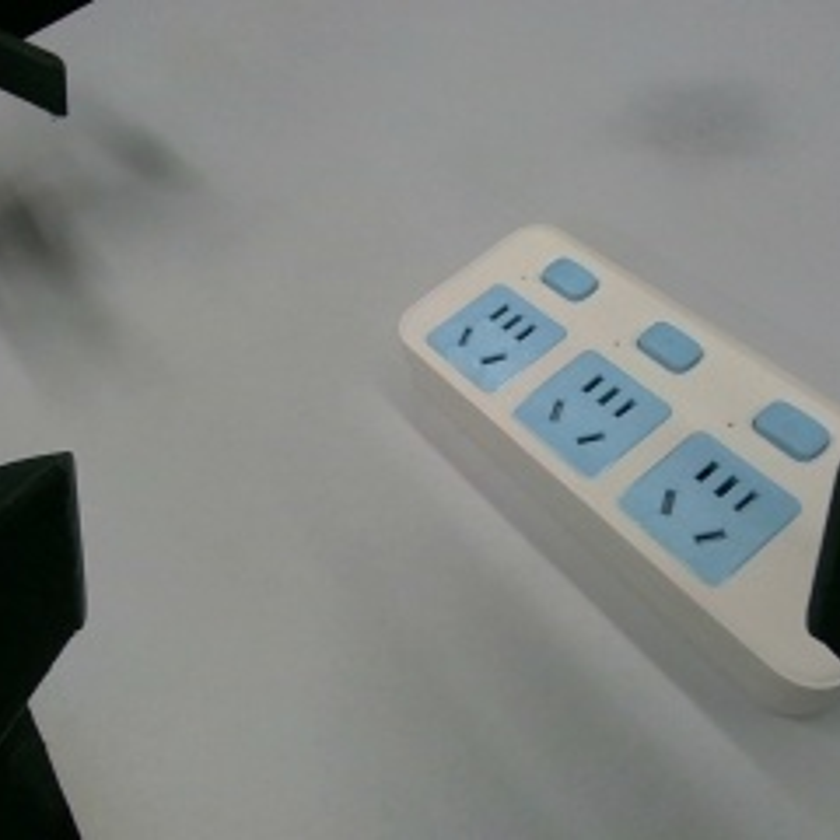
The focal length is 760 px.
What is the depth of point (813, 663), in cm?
17.4
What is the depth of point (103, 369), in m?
0.33
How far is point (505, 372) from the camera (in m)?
0.24
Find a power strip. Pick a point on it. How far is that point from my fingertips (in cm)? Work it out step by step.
Where the fingertips would meet: at (426, 464), depth ~ 11.2 cm
Power strip: at (673, 446), depth ~ 21.2 cm
Forward = object depth - fingertip depth = 21.2 - 11.2 = 10.0 cm
Right of the fingertips ~ 7.7 cm
Down from the fingertips ~ 0.1 cm
Straight-line distance = sqrt(forward**2 + right**2 + down**2) = sqrt(10.0**2 + 7.7**2 + 0.1**2) = 12.6 cm
